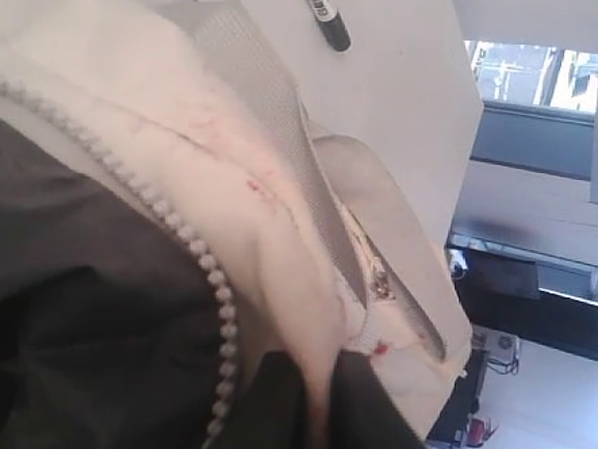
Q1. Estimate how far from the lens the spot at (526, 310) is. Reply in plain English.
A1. In camera coordinates, the spot at (526, 310) has a depth of 3.91 meters.

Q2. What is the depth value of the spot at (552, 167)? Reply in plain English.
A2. From the viewpoint of this photo, the spot at (552, 167) is 2.54 meters away.

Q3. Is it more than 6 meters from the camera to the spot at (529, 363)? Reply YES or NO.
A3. NO

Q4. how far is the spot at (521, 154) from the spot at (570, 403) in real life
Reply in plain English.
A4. Taking depth into account, the spot at (570, 403) and the spot at (521, 154) are 1.94 meters apart.

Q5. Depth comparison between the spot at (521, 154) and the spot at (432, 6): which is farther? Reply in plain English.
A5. Ranking the spot at (521, 154) and the spot at (432, 6) by depth, the farther comes out as the spot at (521, 154).

